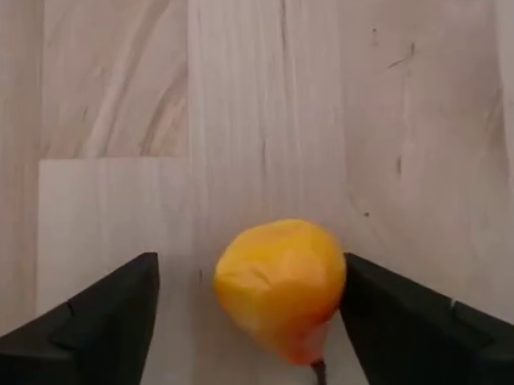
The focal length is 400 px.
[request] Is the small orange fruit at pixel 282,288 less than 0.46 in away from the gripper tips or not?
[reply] no
